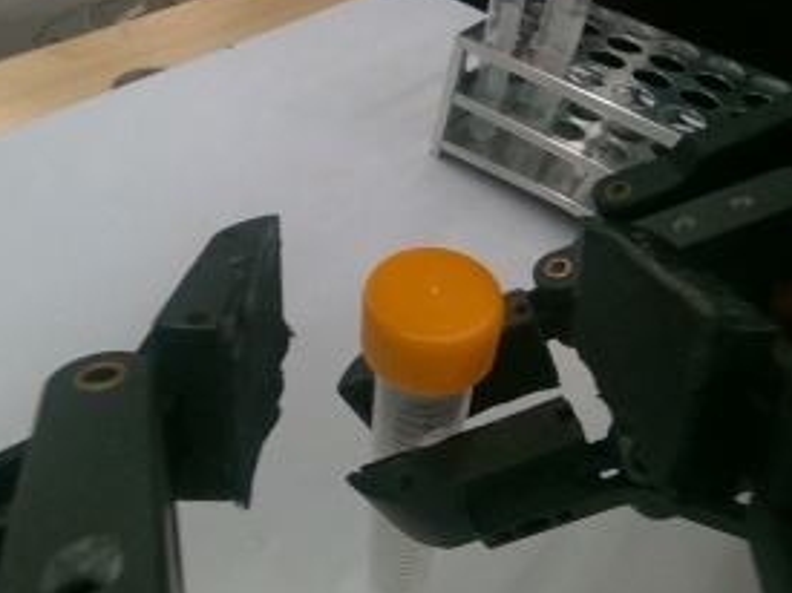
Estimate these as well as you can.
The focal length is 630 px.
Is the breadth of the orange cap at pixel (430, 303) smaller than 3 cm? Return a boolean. True
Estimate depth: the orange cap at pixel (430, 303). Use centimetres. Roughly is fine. 9 cm.
